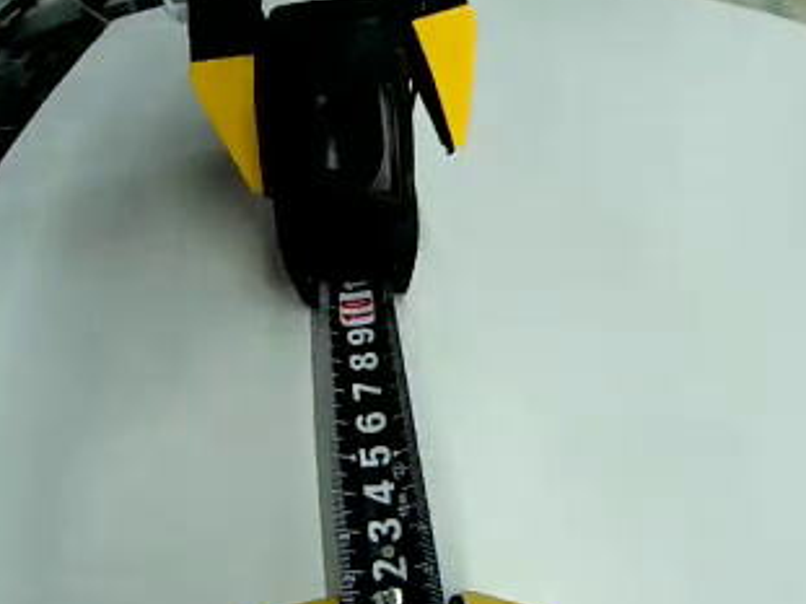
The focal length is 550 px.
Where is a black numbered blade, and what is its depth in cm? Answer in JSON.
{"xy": [390, 587], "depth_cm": 11.6}
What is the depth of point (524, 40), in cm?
33.4
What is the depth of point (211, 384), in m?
0.17
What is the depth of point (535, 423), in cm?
16.3
